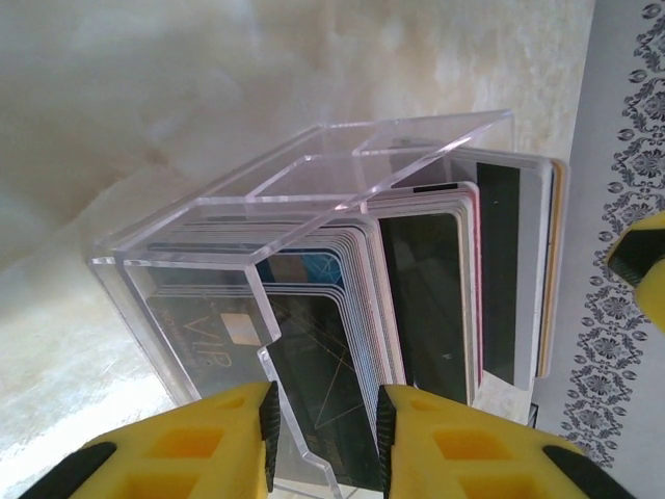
What depth would a depth sensor at the camera report for point 160,123, in millimeters? Roughly is fine. 111 millimeters.
If I drew a straight line from point 542,46 to point 87,185, how long would it be, in millimeters? Roughly is fine. 349 millimeters.
How far apart are point 34,447 and point 321,139 in real space, point to point, in millimeters? Roughly is fine. 125 millimeters.
Tell me the distance between point 382,104 and point 160,123. I need it in millimeters. Roughly is fine. 105 millimeters.
Which has the larger distance to the camera, point 34,447 or point 382,104? Point 382,104.
Compute the depth of point 542,46 in camera coordinates. I need it in millimeters. Roughly is fine. 318 millimeters.
Which has the larger depth value, point 321,139 or point 87,185? Point 321,139.
What's the distance to point 77,18 from the camera position, in millimeters? Roughly is fine. 92 millimeters.
